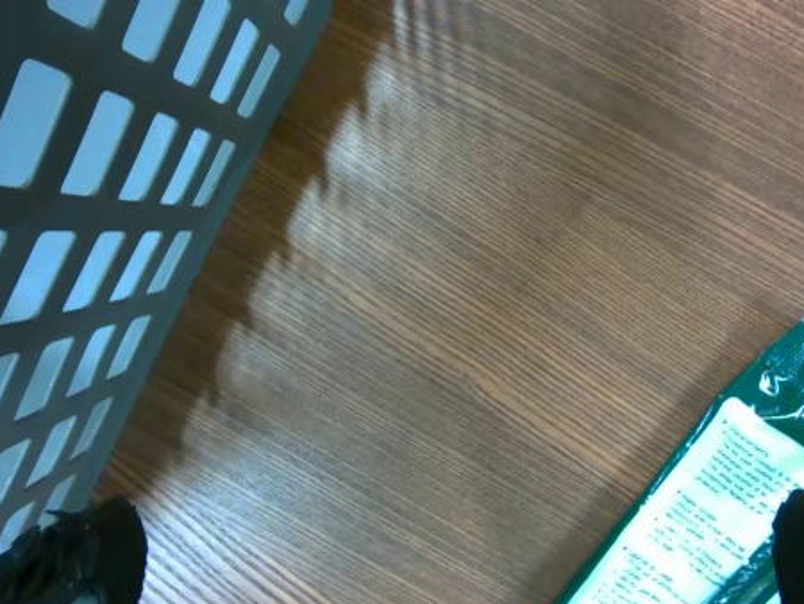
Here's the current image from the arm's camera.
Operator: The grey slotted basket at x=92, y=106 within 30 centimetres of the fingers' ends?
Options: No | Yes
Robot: Yes
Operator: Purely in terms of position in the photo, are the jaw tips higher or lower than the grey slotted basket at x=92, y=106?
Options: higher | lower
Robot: lower
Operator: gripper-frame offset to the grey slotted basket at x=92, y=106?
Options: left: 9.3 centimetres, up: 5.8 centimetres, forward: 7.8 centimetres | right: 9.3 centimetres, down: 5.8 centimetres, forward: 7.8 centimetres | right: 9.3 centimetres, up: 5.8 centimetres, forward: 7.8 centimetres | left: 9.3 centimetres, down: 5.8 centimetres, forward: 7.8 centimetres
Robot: left: 9.3 centimetres, up: 5.8 centimetres, forward: 7.8 centimetres
